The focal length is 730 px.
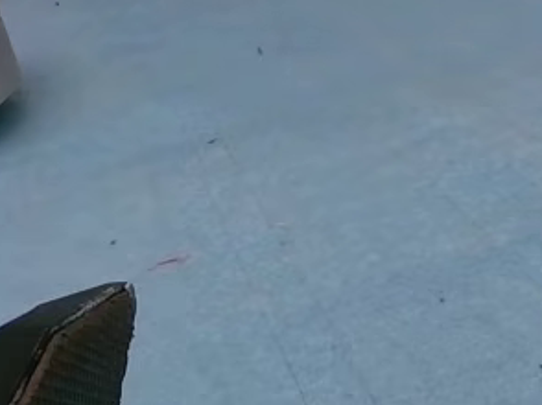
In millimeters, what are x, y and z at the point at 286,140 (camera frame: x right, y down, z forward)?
(5, -20, 234)

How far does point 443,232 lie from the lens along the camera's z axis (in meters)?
0.189

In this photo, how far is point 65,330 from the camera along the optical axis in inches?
3.25

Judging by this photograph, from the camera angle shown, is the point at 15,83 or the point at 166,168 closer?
the point at 166,168

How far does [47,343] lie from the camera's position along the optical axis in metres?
0.080

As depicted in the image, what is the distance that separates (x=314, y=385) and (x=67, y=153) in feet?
0.436

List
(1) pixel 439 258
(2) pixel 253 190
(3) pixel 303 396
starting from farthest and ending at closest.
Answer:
(2) pixel 253 190 → (1) pixel 439 258 → (3) pixel 303 396

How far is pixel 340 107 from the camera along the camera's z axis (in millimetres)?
246

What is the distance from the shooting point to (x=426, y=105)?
239 mm

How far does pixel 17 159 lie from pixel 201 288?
4.06 inches

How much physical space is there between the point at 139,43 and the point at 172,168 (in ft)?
0.364

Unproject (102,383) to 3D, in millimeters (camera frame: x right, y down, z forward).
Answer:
(-21, 23, 91)

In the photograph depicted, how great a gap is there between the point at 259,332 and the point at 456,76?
0.131 metres

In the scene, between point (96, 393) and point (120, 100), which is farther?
point (120, 100)

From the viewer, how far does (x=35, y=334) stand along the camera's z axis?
82mm

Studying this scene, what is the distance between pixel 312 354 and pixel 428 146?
87 millimetres

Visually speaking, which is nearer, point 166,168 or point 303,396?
point 303,396

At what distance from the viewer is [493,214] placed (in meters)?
0.192

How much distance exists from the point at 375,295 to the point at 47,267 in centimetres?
8.9

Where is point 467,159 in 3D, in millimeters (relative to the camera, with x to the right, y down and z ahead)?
(58, -13, 213)

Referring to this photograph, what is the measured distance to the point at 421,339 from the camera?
16.2cm

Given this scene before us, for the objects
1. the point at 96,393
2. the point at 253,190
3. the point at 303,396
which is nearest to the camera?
the point at 96,393

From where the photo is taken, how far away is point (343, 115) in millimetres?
242
